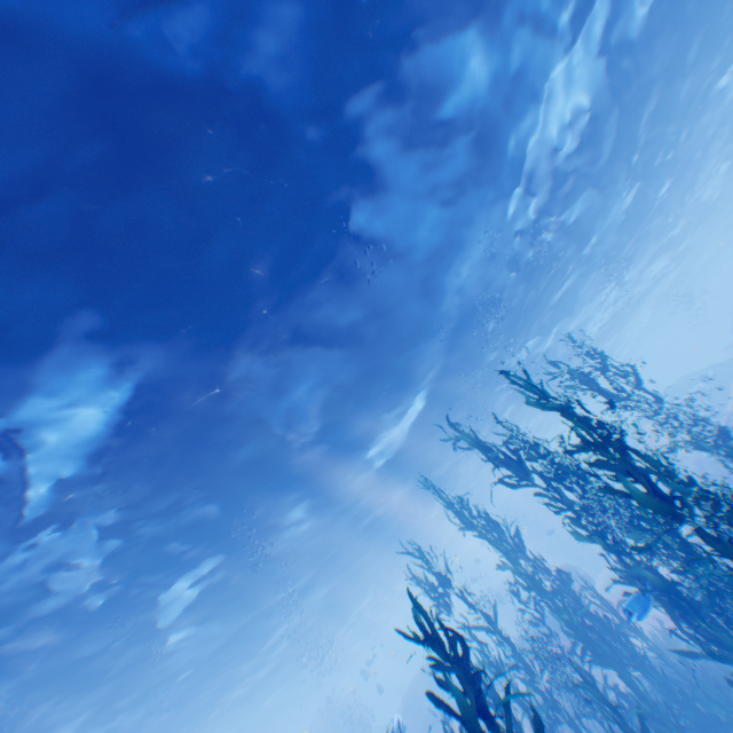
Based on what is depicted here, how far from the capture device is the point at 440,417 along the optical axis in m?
19.9

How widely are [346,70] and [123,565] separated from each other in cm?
1399

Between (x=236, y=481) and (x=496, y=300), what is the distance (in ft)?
41.6

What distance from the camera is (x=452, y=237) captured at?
11727 millimetres

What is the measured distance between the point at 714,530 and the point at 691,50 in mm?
19106

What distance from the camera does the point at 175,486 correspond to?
10.4 metres

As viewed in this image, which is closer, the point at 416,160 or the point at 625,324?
the point at 416,160

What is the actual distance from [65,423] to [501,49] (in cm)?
1284

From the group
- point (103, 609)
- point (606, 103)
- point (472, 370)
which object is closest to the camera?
point (103, 609)

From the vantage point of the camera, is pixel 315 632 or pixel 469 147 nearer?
pixel 469 147

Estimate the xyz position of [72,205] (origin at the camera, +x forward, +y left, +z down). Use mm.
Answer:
(5586, 4477, -2453)

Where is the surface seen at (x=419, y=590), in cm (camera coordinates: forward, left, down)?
(5453, -792, 3332)

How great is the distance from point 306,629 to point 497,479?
88.7 ft

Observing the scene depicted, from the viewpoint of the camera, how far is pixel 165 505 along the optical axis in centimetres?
1059

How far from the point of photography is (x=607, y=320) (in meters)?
30.8

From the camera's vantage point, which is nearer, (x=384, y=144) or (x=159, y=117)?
(x=159, y=117)

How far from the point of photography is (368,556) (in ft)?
87.8

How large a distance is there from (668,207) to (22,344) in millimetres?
32221

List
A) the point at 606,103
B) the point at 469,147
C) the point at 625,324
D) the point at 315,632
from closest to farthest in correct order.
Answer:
the point at 469,147 → the point at 606,103 → the point at 315,632 → the point at 625,324

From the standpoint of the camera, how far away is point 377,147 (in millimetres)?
8219

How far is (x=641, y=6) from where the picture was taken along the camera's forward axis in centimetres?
1099

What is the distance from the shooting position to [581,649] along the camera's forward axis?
8859 mm

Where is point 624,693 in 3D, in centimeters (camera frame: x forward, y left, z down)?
(957, -674, 854)
